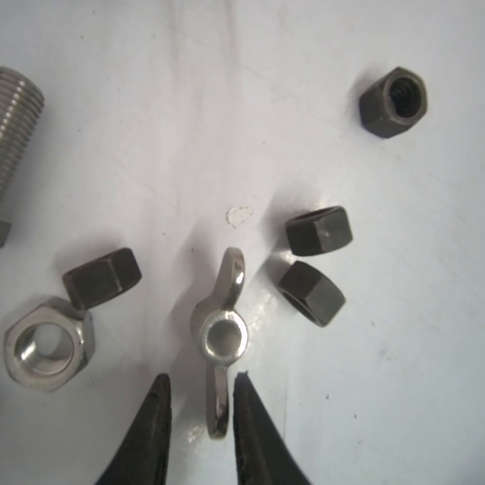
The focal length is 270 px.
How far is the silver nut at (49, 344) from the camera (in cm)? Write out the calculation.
Physical size ≈ 2.3 cm
Opposite edges: (26, 315), (74, 375)
Size in the image = √((74 - 26)² + (375 - 315)²) = 77 px
Depth = focal length × physical size / size in the image = 270 × 2.3 / 77 = 8.1 cm
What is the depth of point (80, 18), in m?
0.097
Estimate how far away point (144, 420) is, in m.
0.072
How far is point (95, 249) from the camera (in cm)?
9.8
